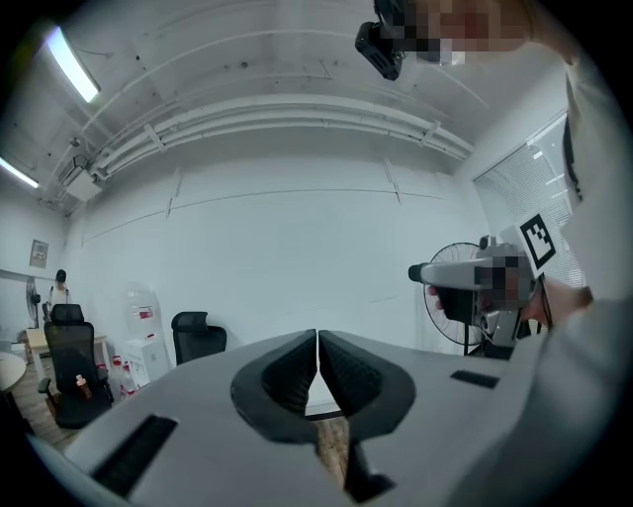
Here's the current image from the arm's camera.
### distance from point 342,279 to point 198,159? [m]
2.15

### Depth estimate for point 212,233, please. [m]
1.20

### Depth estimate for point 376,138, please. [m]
1.65

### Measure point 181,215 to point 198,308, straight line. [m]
0.96

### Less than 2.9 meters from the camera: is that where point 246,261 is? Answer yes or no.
yes

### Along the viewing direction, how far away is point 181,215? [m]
1.21

